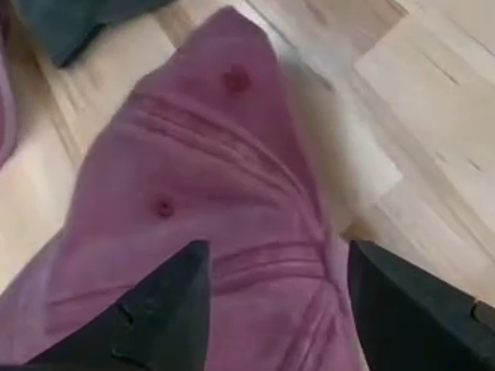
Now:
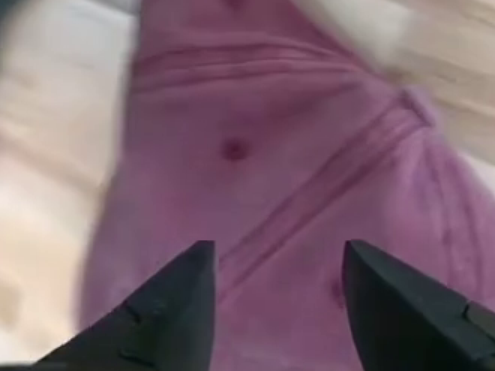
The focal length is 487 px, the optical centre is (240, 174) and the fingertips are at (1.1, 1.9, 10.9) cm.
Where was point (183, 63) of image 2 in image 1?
[153, 111]
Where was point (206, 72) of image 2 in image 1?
[166, 127]
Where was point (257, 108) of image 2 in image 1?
[187, 178]
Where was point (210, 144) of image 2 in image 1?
[143, 190]
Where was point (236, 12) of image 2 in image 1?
[229, 95]
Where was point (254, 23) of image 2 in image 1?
[236, 111]
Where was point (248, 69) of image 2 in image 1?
[199, 143]
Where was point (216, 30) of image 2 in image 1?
[197, 99]
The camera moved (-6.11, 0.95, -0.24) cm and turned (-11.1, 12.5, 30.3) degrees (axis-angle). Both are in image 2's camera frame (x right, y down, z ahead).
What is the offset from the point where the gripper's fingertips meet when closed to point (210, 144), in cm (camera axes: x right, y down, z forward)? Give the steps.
In image 1: (143, 190)
Lens distortion: small
Without the rotation = (143, 190) rotated by (11.1, -12.5, -30.3) degrees = (28, 176)
Disparity in x = 28 - 210 = -182 px
Pixels from centre = 28 - 240 = -212 px
Depth = (focal length * move right - pixels from centre * move ahead) / disparity = (487 * (-6.11) - (-212) * (-0.24)) / (-182) = (-2975.57 - 50.88) / (-182) = -3026.45 / (-182) = 16.6 cm
Right of the camera = (x - centre x) * depth / focal length = (210 - 240) * 16.6 / 487 = -1.0 cm
Down from the camera = (y - centre y) * depth / focal length = (144 - 174) * 16.6 / 487 = -1.0 cm
From the fingertips = (right, down, depth) - fingertips = (-1.0, -1.0, 16.6) - (1.1, 1.9, 10.9) = (-2.1, -2.9, 5.7) cm
Between the fingers? no
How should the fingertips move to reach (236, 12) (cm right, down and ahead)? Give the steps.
In image 1: (229, 95)
Lens distortion: small
Without the rotation = (229, 95) rotated by (11.1, -12.5, -30.3) degrees = (53, 40)
Disparity in x = 53 - 236 = -183 px
Pixels from centre = 53 - 240 = -187 px
Depth = (focal length * move right - pixels from centre * move ahead) / disparity = (487 * (-6.11) - (-187) * (-0.24)) / (-183) = (-2975.57 - 44.88) / (-183) = -3020.45 / (-183) = 16.5 cm
Right of the camera = (x - centre x) * depth / focal length = (236 - 240) * 16.5 / 487 = -0.1 cm
Down from the camera = (y - centre y) * depth / focal length = (12 - 174) * 16.5 / 487 = -5.5 cm
From the fingertips = (right, down, depth) - fingertips = (-0.1, -5.5, 16.5) - (1.1, 1.9, 10.9) = (-1.2, -7.4, 5.6) cm
Between the fingers? no
